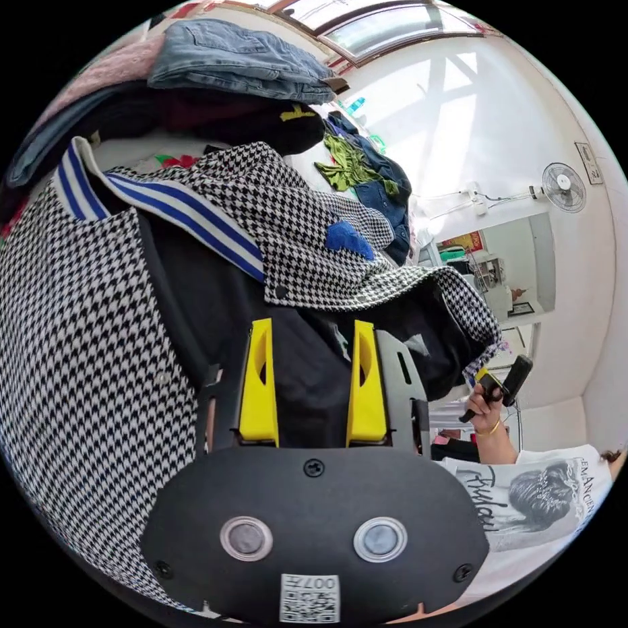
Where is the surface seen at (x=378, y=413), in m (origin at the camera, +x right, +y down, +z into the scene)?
(0.025, 0.039, 0.066)

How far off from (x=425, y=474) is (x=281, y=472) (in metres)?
0.044

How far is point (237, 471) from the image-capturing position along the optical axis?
1.63 inches

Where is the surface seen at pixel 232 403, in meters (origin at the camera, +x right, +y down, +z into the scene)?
(-0.034, 0.036, 0.068)

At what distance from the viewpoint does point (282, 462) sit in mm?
45

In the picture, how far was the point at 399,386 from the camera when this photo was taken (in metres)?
0.076

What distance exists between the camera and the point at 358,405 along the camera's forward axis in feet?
0.227

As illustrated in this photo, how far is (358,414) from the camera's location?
0.066 metres

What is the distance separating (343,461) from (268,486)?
0.91 inches

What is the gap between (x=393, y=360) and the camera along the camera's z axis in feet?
0.292

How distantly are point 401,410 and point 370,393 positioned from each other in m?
0.015

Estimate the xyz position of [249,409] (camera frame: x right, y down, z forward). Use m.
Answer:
(-0.026, 0.038, 0.067)

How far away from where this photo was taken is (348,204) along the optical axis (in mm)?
438

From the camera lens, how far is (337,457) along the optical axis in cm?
4.7

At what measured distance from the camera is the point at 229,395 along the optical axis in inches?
2.81

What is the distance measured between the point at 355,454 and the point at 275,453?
0.97 inches

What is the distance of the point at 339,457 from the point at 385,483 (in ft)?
0.053
